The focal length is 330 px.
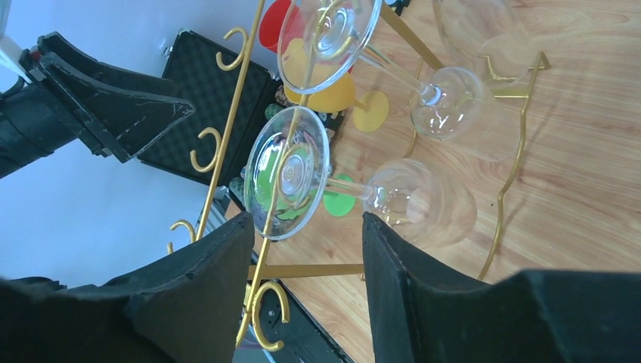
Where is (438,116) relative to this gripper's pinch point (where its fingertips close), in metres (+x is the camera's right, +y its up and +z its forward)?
(0.101, 0.067, 0.103)

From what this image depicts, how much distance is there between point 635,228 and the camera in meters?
0.320

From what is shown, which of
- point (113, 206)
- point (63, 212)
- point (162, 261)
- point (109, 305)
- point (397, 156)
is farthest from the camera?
point (113, 206)

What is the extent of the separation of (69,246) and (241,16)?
652 millimetres

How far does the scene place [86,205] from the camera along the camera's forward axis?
0.710m

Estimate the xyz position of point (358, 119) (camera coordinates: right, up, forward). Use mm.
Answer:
(74, 107, 579)

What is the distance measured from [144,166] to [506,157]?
0.727 meters

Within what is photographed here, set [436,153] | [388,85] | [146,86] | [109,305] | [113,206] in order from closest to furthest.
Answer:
[109,305]
[146,86]
[436,153]
[388,85]
[113,206]

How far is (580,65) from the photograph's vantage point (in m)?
0.371

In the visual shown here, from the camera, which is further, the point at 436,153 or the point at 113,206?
the point at 113,206

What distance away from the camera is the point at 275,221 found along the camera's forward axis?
0.167m

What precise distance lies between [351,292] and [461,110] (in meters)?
0.376

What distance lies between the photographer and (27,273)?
0.699 m

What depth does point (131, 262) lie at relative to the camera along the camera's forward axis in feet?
2.756

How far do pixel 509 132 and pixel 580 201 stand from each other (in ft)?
0.364

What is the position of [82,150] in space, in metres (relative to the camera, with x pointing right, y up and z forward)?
(-0.480, 0.060, 0.656)

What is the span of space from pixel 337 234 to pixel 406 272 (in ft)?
1.636

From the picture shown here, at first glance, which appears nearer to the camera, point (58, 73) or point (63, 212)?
point (58, 73)

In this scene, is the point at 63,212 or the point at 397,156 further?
the point at 63,212

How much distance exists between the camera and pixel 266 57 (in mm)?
788

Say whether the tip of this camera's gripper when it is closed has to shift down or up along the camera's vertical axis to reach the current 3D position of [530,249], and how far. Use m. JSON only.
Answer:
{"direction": "down", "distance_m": 0.063}

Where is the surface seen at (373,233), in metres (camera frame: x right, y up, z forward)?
(0.020, -0.019, 0.114)

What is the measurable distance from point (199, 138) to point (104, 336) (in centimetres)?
71.9

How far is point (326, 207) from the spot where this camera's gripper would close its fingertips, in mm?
449

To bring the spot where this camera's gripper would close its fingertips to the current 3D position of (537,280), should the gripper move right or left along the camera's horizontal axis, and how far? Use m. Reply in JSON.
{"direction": "right", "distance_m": 0.029}

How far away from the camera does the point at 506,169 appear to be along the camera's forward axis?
0.407 m

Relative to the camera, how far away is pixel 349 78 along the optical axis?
47.3cm
